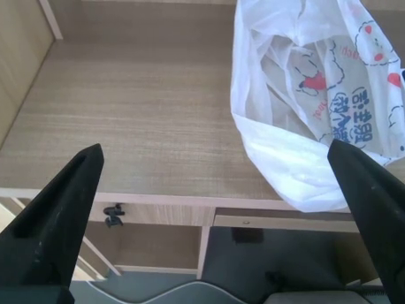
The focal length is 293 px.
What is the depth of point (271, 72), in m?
0.519
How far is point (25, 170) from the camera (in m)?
0.407
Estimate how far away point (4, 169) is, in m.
0.408
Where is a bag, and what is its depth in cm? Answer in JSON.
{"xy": [320, 97], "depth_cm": 49.0}
